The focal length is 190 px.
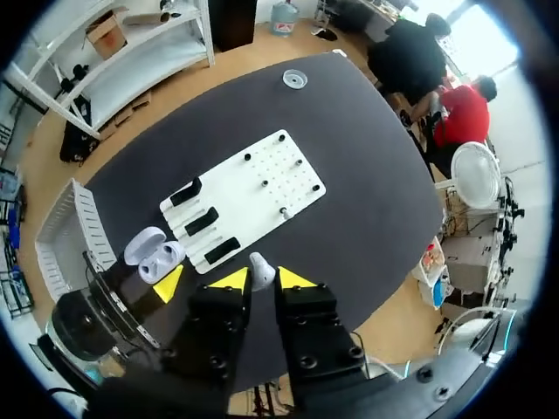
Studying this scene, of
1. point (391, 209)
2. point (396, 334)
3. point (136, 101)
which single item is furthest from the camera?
point (396, 334)

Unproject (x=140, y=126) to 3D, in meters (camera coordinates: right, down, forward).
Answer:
(-0.974, -0.589, 1.058)

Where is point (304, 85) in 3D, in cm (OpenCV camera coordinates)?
(8.9, -29.8, 39.2)

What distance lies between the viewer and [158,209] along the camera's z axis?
0.322 m

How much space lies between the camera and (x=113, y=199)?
309 millimetres

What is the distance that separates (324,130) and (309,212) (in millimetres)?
191

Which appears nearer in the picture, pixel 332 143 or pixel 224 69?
pixel 332 143

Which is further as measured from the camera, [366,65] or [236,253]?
[366,65]

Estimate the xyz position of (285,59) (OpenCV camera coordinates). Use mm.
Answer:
(143, -1271, 1260)

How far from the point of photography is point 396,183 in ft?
1.299

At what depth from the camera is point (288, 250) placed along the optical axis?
344 millimetres

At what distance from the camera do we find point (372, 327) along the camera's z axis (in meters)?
1.096

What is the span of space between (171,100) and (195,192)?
1260 mm

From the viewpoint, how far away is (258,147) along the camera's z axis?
13.89 inches

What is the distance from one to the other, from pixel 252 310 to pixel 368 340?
151.2cm

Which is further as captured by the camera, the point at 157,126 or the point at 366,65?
the point at 366,65

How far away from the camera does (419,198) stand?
1.331 feet

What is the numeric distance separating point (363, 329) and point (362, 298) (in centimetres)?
120.4

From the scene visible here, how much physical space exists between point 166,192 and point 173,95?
4.103ft

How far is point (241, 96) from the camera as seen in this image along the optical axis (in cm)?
36.9

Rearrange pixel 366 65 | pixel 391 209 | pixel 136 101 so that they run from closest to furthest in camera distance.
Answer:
pixel 391 209
pixel 136 101
pixel 366 65

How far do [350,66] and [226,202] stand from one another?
1.858ft

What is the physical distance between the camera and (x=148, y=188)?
1.059ft
